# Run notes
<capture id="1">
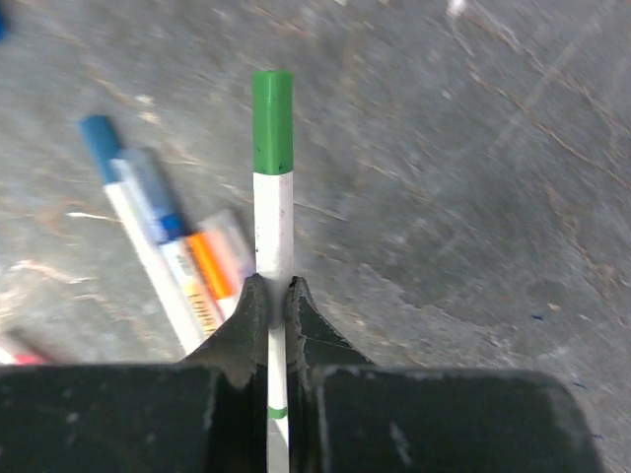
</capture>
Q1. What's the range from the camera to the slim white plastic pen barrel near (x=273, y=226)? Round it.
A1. around 13cm

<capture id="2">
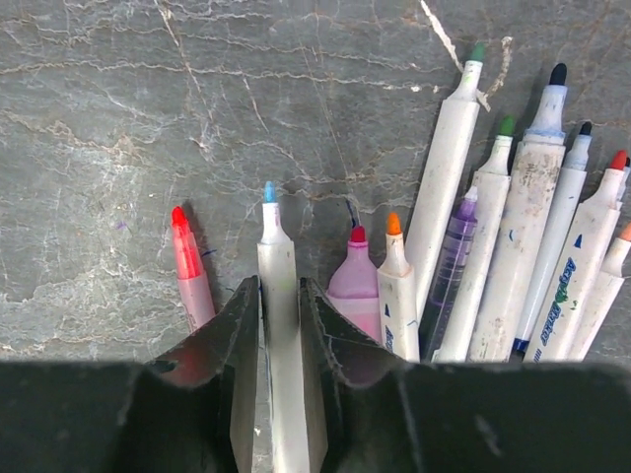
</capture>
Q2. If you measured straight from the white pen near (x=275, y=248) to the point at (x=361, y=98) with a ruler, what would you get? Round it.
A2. around 6cm

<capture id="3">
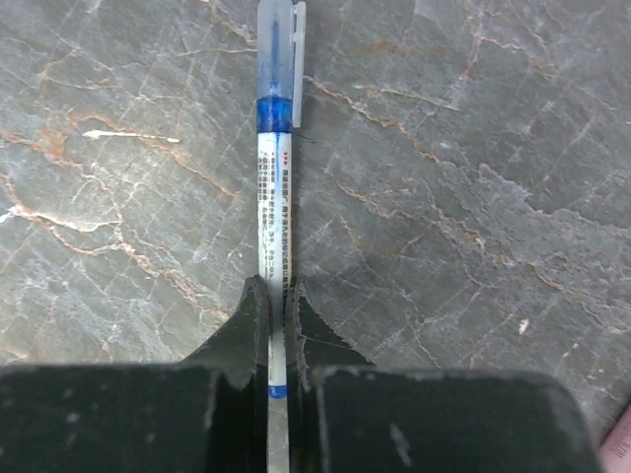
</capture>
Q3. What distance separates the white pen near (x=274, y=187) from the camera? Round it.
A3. around 14cm

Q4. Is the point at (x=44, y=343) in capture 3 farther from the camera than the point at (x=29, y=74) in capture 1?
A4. no

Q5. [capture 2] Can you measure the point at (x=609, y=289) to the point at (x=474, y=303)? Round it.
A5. around 5cm

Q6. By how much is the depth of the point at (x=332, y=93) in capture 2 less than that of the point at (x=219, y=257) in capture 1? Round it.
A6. 3cm

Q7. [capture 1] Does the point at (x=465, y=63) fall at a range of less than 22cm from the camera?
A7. yes

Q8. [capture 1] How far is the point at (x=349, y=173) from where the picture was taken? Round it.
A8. around 18cm

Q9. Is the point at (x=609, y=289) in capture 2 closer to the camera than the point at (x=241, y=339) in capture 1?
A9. no

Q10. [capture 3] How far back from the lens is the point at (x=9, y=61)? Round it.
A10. around 14cm

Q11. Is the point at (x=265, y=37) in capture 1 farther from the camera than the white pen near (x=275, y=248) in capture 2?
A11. yes

